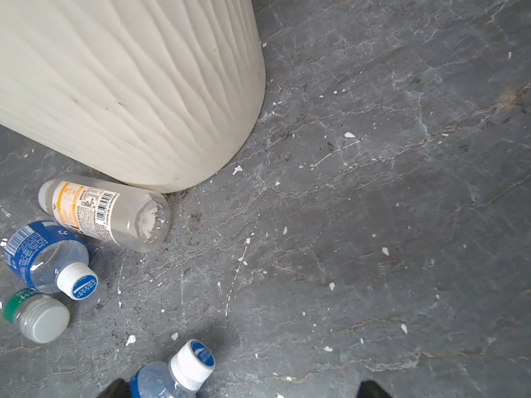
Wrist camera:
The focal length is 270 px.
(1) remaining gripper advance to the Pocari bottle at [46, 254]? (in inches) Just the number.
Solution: 6.9
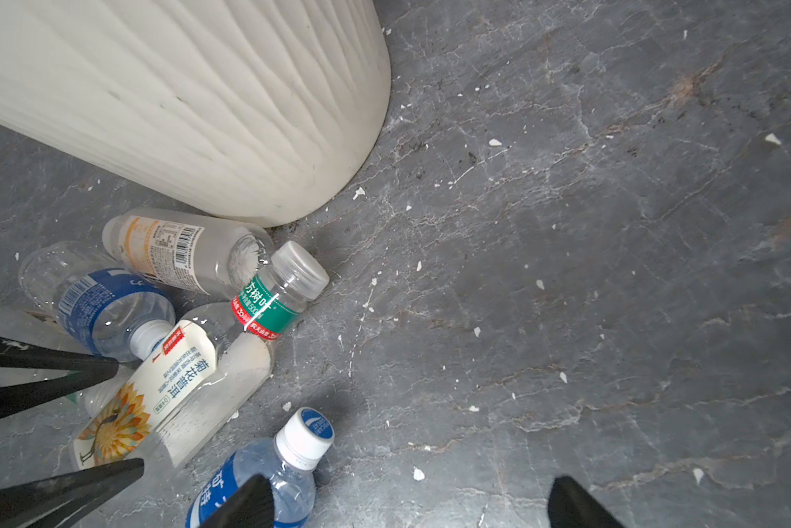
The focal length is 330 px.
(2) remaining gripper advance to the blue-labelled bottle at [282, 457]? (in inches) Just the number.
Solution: 3.1
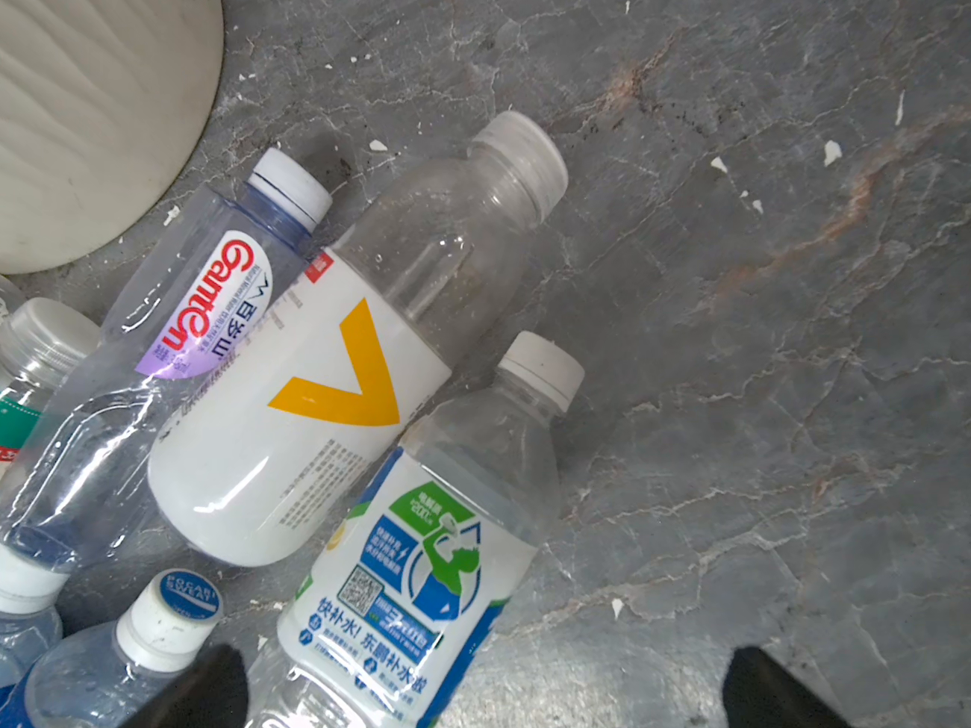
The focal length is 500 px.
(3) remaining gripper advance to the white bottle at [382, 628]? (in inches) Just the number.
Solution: 1.9
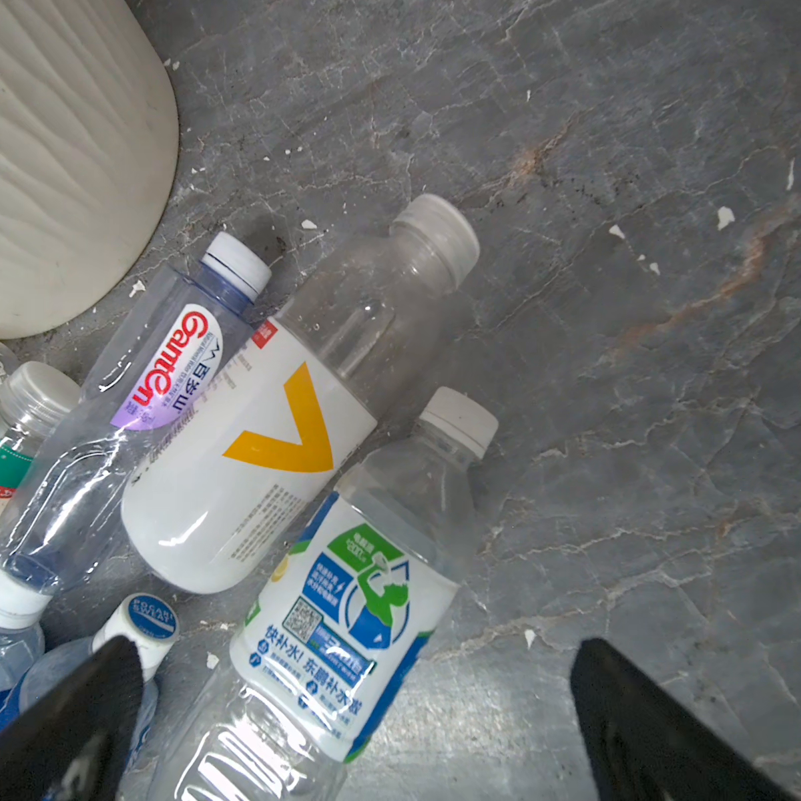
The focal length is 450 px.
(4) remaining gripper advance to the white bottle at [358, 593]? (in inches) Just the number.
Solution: 2.1
